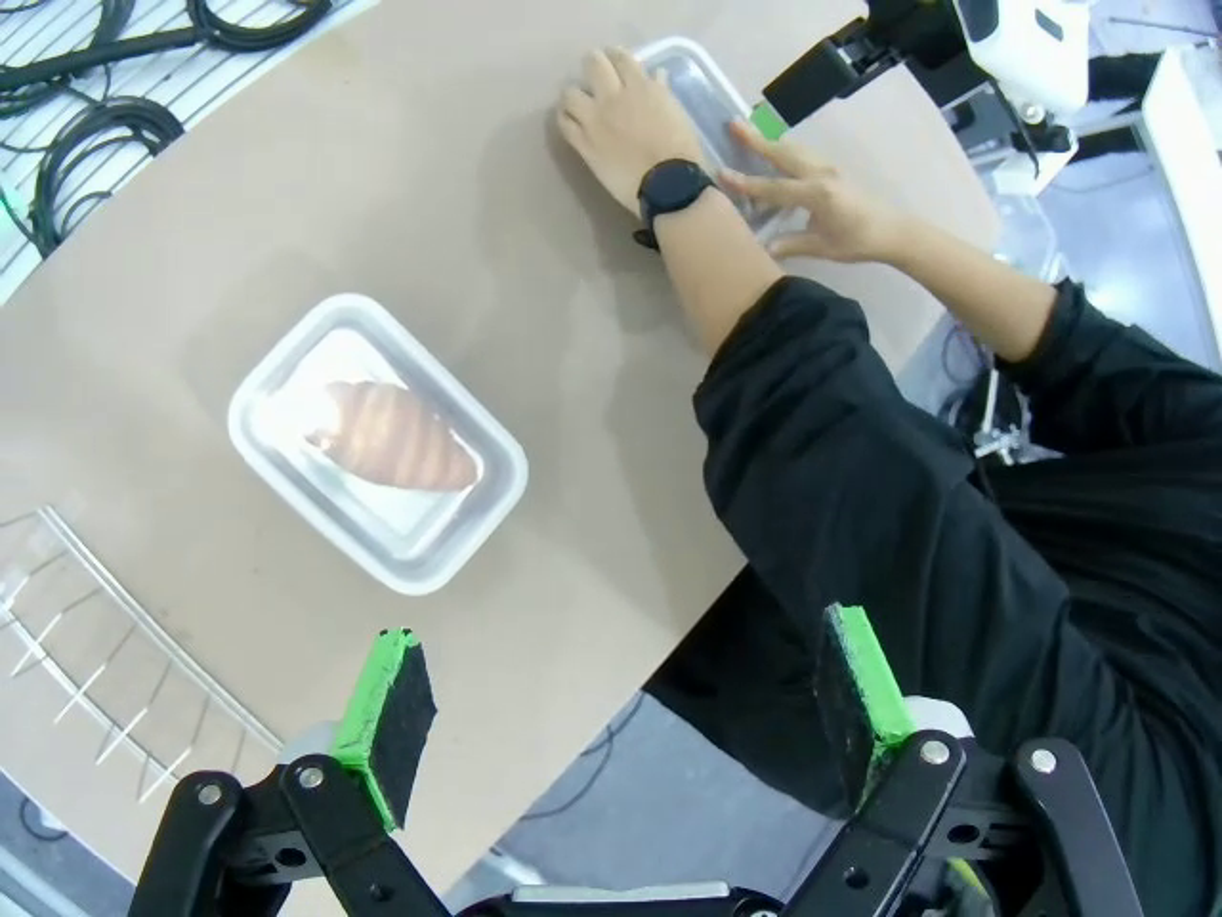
Would a computed width ratio of the croissant over the lid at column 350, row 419 above one be a mistake?
Answer:
Yes.
If someone subtracted the length of the croissant from the length of the lid and got a positive number, did they make an error?
Answer:
No.
Suppose the lid gets bumped rightward in the photo. Does that move it toward the centre?
Answer:
Yes.
